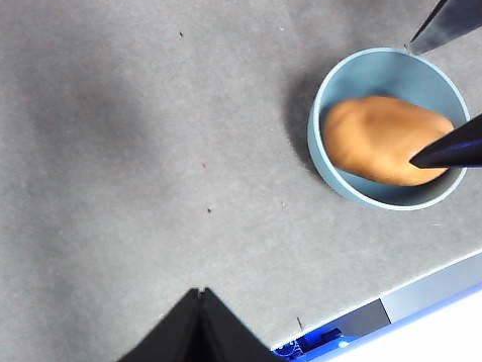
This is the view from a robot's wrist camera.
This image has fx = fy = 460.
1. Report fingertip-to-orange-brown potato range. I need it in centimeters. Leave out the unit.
25.0
